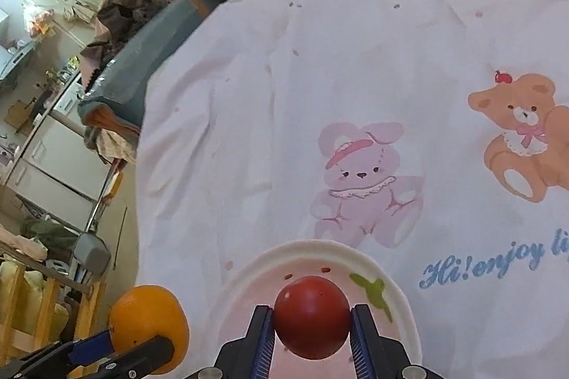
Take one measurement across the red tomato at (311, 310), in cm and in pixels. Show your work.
Physical size ≈ 3.4 cm
Edges: (311, 275), (311, 359)
Size in pixels = 359 - 275 = 84 px
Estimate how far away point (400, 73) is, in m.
0.317
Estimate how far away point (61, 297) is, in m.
1.598
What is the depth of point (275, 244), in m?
0.306
